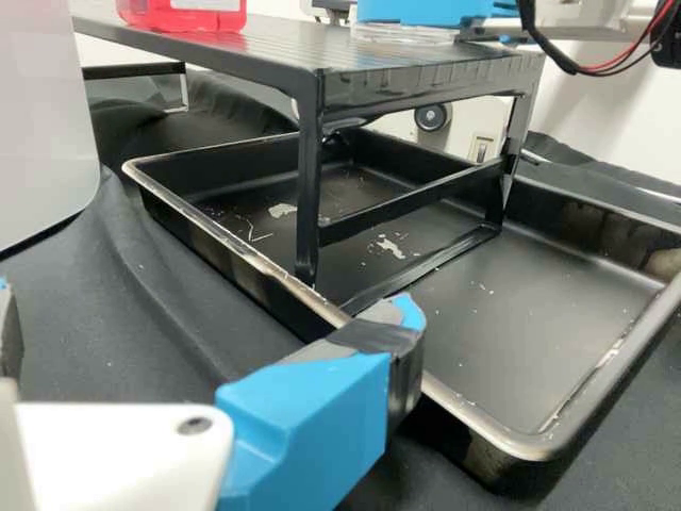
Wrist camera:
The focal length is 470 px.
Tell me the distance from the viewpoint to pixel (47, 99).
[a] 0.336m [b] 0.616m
a
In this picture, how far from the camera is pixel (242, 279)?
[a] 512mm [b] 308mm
b
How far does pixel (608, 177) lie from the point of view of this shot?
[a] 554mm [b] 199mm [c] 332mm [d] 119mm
a
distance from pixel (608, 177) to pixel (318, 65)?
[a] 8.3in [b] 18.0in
b
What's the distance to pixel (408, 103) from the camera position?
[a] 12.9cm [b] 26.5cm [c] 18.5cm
b
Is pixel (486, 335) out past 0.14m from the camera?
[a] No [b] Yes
b
